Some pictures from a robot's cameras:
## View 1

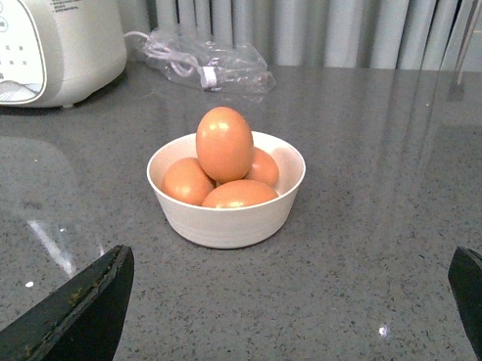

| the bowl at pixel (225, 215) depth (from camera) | 251 mm. |
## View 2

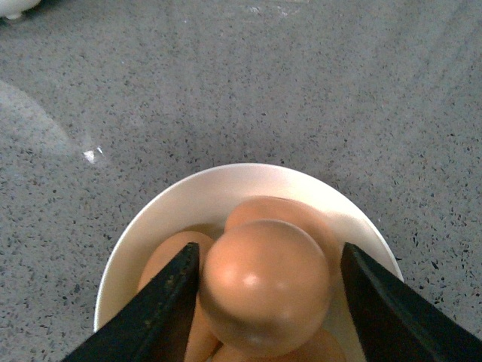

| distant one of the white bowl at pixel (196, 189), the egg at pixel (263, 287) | The white bowl. |
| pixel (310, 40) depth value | 264 mm. |
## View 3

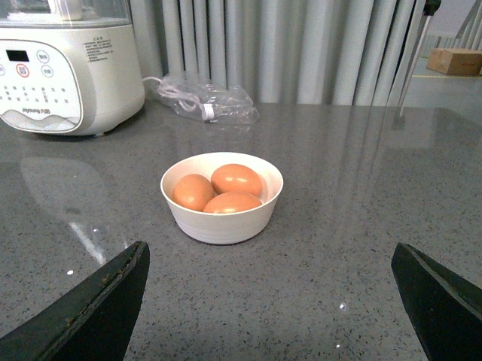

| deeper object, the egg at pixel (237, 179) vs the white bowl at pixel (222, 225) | The egg. |
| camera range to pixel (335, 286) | 240 mm. |
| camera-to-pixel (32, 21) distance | 410 mm. |
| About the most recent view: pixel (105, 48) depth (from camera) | 445 mm. |
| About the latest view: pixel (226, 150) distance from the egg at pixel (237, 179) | 166 mm. |
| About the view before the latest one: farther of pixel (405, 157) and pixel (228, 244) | Pixel (405, 157). |
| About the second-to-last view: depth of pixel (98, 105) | 217 mm. |
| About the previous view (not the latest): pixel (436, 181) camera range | 194 mm. |
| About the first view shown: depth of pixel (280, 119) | 493 mm. |
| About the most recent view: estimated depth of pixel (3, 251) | 271 mm. |
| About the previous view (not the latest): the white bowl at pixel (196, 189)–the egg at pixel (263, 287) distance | 65 mm. |
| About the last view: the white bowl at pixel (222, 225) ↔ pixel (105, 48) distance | 360 mm. |
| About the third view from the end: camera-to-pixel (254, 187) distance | 276 mm. |
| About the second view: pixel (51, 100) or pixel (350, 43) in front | Pixel (51, 100). |
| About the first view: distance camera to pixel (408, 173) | 374 mm. |
